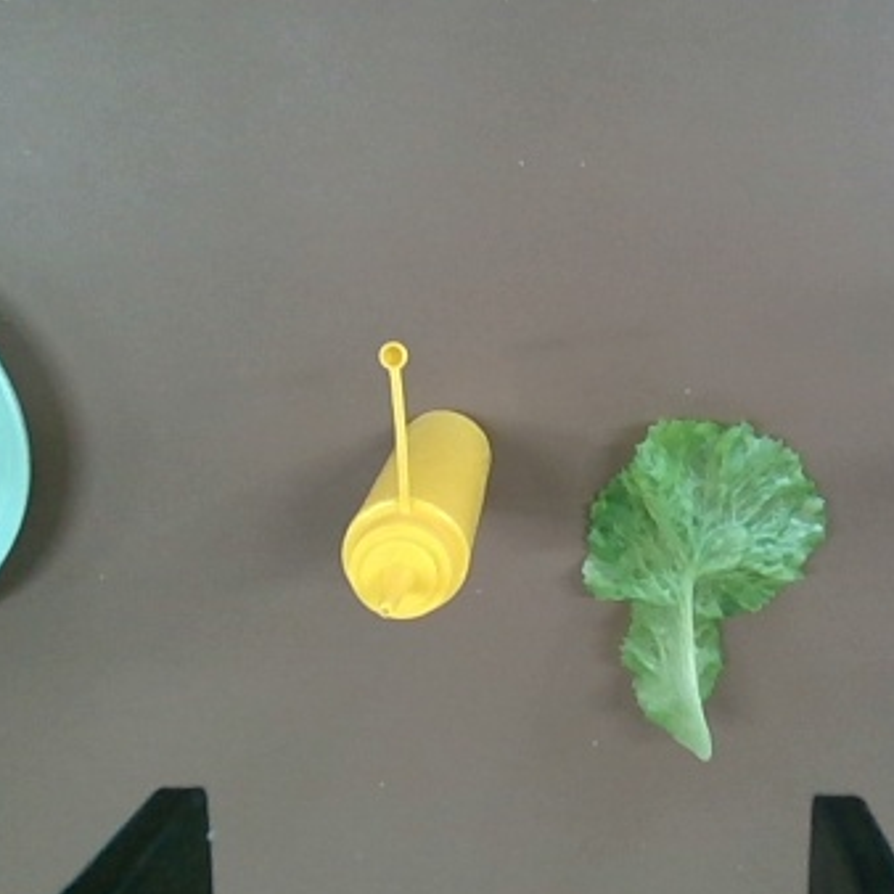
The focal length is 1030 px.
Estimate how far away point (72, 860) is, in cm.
57.6
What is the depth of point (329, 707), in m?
0.554
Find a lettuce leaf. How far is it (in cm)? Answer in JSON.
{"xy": [699, 535], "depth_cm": 51.2}
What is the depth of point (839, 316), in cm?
50.2
